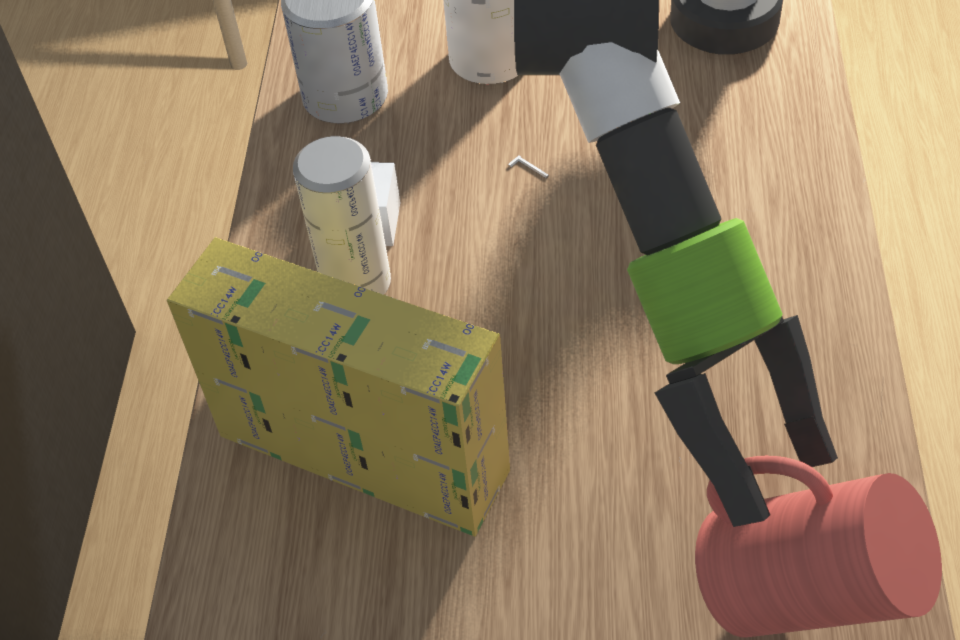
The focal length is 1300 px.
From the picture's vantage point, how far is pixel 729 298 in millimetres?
713

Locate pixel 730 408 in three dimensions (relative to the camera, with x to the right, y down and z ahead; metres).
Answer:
(0.174, 0.061, 0.902)

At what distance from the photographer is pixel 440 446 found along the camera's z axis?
77.7 centimetres

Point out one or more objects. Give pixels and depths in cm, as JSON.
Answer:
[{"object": "can", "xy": [337, 57], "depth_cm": 103.7}, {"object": "mug", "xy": [820, 555], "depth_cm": 70.6}]

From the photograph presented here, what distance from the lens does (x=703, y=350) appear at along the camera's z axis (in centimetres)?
71.8

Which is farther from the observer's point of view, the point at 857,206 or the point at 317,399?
the point at 857,206

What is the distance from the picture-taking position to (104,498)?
1653 millimetres

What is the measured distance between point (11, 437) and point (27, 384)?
7.0 cm

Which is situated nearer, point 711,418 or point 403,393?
point 711,418

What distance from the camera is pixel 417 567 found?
84.1 cm

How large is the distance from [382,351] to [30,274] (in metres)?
0.840

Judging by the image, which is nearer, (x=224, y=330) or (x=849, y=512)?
(x=849, y=512)

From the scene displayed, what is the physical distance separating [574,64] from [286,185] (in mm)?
395

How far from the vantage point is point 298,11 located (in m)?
1.020

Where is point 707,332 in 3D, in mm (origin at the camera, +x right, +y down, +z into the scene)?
(125, 7, 715)

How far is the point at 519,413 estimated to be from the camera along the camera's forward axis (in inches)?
35.81

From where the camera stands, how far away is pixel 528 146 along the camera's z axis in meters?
1.070

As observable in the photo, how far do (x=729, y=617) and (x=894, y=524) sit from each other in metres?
0.112
